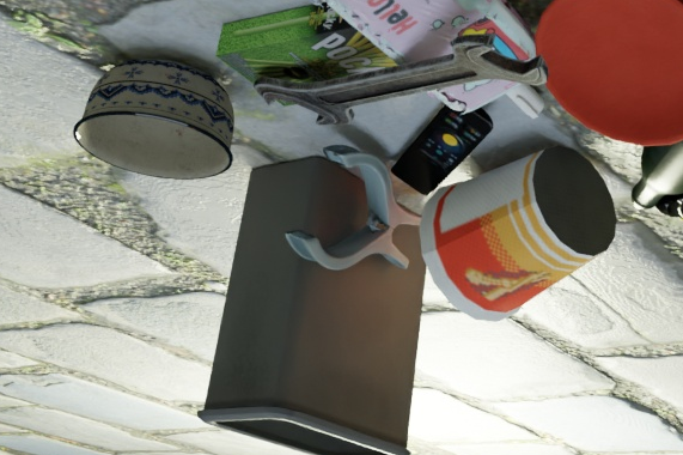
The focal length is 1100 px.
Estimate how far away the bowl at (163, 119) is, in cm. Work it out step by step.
Edge pixels: (73, 127), (234, 126)
Real span ≈ 12.1 cm
Span in the image = √((234 - 73)² + (127 - 126)²) = 161 px
Depth = focal length × real span / span in the image = 1100 × 12.1 / 161 = 82.7 cm
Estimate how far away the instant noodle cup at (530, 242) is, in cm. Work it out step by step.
Edge pixels: (433, 280), (597, 170)
Real span ≈ 16.3 cm
Span in the image = √((597 - 433)² + (280 - 170)²) = 197 px
Depth = focal length × real span / span in the image = 1100 × 16.3 / 197 = 91.0 cm
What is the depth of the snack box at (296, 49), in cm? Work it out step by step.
Edge pixels: (216, 50), (397, 65)
Real span ≈ 12.5 cm
Span in the image = √((397 - 216)² + (65 - 50)²) = 182 px
Depth = focal length × real span / span in the image = 1100 × 12.5 / 182 = 75.5 cm
